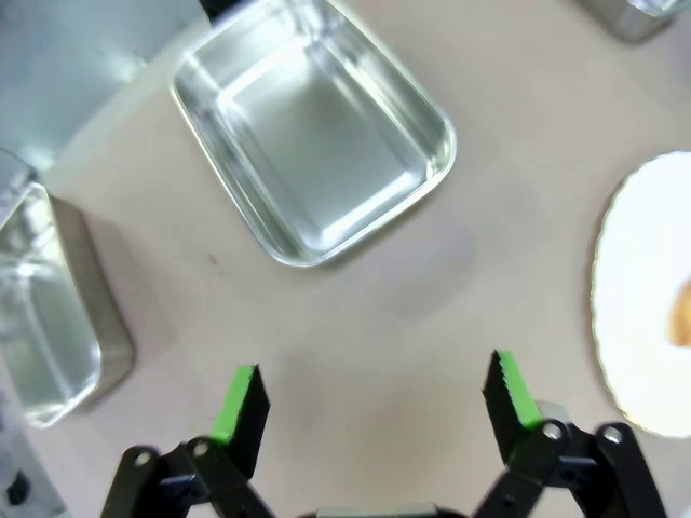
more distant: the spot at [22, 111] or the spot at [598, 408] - the spot at [22, 111]
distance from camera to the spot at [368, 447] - 24.9 cm
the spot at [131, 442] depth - 27.5 cm
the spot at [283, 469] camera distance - 25.6 cm
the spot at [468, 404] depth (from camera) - 24.3 cm
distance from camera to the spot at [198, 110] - 24.9 cm
